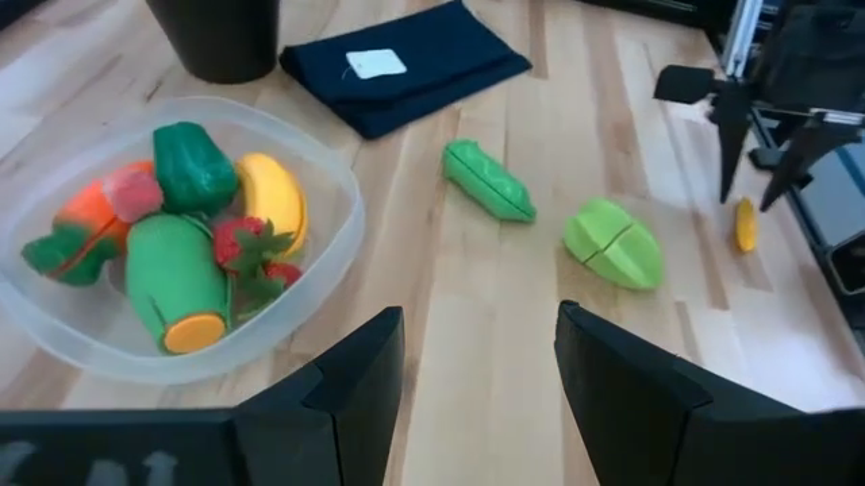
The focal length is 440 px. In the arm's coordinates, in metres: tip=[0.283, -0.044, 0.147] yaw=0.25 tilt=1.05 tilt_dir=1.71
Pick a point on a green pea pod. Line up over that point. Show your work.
Green pea pod: pixel (476, 170)
Where the gripper would land: (400, 470)
Error right in the picture ≈ 0.043 m
Error up in the picture ≈ 0.202 m
Picture right, in the arm's axes = (cos(yaw), sin(yaw)) = (cos(0.25), sin(0.25)) = (0.969, 0.247)
Picture up, in the arm's axes = (-sin(yaw), cos(yaw)) = (-0.247, 0.969)
Move = error right × picture right + error up × picture up = 0.043 × (0.969, 0.247) + 0.202 × (-0.247, 0.969) = (-0.008, 0.206) m
Target = tip + move = (0.283, -0.044) + (-0.008, 0.206) = (0.275, 0.162) m
Distance to move = √((-0.008)² + 0.206²) = 0.206 m
Already lined up (within 0.02 m)? 0.206 ≥ 0.02, so no
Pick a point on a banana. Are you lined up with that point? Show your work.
Banana: pixel (275, 200)
Where the gripper would land: (400, 470)
Error right in the picture ≈ -0.090 m
Error up in the picture ≈ 0.139 m
Picture right, in the arm's axes = (cos(yaw), sin(yaw)) = (cos(0.25), sin(0.25)) = (0.969, 0.247)
Picture up, in the arm's axes = (-sin(yaw), cos(yaw)) = (-0.247, 0.969)
Move = error right × picture right + error up × picture up = -0.090 × (0.969, 0.247) + 0.139 × (-0.247, 0.969) = (-0.122, 0.112) m
Target = tip + move = (0.283, -0.044) + (-0.122, 0.112) = (0.161, 0.068) m
Distance to move = √((-0.122)² + 0.112²) = 0.166 m
Lined up (within 0.02 m)? 0.166 ≥ 0.02, so no
